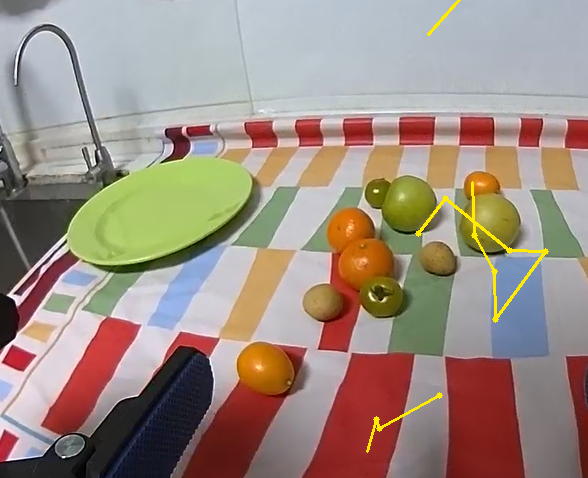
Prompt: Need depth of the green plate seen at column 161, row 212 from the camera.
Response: 0.50m or so.

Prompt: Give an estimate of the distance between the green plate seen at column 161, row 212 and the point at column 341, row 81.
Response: Around 0.28m.

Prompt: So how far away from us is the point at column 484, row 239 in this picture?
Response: 0.34m.

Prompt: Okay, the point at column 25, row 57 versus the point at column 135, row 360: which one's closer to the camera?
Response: The point at column 135, row 360 is the nearer one.

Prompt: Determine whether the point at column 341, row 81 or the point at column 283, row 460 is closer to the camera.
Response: Pretty sure it's the point at column 283, row 460.

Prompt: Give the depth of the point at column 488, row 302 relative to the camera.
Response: It's about 0.31m away.

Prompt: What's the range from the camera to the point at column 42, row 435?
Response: Looks like 0.27m.

